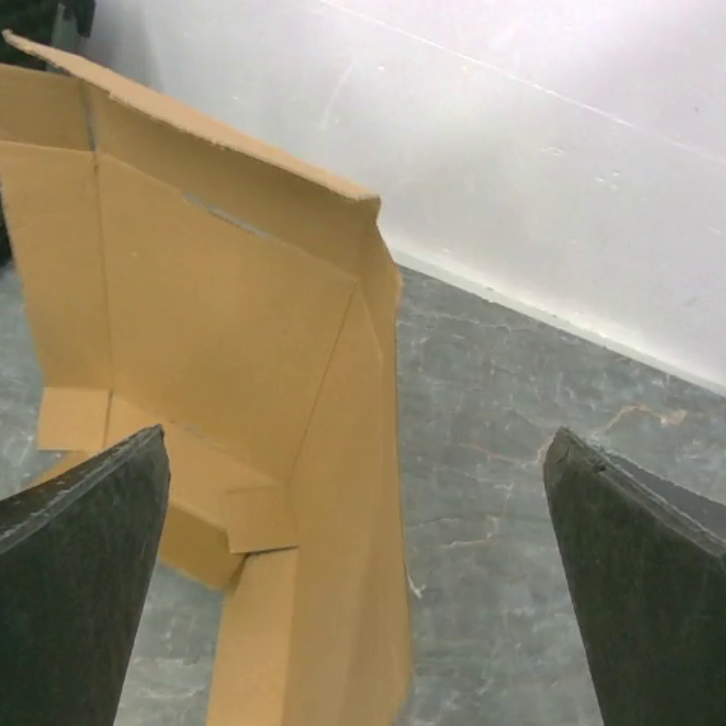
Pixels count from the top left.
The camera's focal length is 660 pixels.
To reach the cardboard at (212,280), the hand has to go left.
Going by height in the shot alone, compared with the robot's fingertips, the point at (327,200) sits higher.
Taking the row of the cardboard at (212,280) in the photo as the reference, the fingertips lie below it.
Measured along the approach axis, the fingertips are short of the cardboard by 23.6cm.
